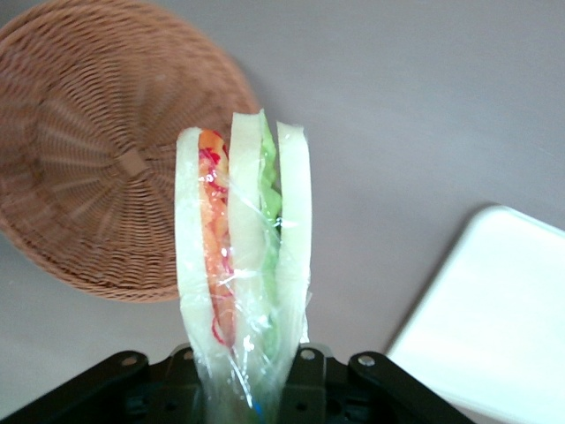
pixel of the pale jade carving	Not in view.
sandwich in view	Yes.
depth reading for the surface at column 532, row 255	40.4 cm.
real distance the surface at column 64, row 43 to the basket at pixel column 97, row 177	12.9 cm.
